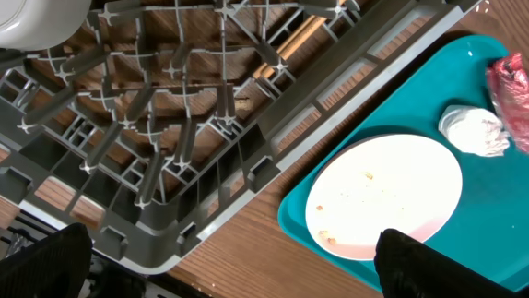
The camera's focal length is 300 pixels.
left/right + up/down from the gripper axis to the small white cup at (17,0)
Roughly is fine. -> left by 13 centimetres, then up by 7 centimetres
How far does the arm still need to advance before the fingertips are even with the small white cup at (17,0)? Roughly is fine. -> 12 centimetres
